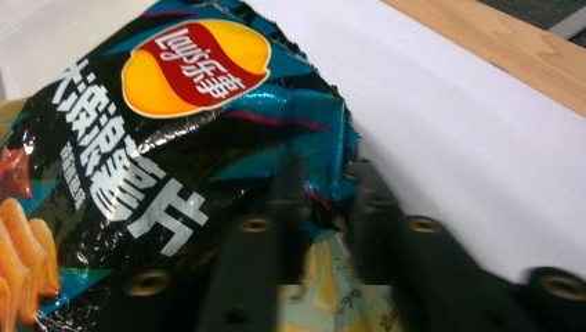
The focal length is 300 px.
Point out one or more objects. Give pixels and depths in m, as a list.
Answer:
- chip bag (172, 139): 0.095 m

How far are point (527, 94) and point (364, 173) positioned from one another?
0.182m

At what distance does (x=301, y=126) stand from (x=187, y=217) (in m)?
0.042

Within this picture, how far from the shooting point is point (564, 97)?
218mm

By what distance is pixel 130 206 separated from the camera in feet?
0.310

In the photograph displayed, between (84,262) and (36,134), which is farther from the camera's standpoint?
(36,134)

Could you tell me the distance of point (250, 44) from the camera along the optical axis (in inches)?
4.22

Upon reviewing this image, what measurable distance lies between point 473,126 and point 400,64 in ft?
0.242

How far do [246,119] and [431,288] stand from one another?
6.6cm

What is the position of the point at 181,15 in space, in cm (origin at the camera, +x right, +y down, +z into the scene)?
(-4.4, -6.0, 11.9)

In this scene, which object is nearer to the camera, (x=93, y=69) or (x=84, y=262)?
(x=84, y=262)

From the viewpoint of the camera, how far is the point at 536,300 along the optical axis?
5.7 cm

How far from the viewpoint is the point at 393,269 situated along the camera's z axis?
7.2cm

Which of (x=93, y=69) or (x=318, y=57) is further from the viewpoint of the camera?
(x=318, y=57)

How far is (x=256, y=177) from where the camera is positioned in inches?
3.43

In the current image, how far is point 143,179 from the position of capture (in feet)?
0.311

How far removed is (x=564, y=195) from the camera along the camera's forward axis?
16.6 cm

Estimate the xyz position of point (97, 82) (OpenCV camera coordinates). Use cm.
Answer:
(-7.4, -3.2, 11.3)
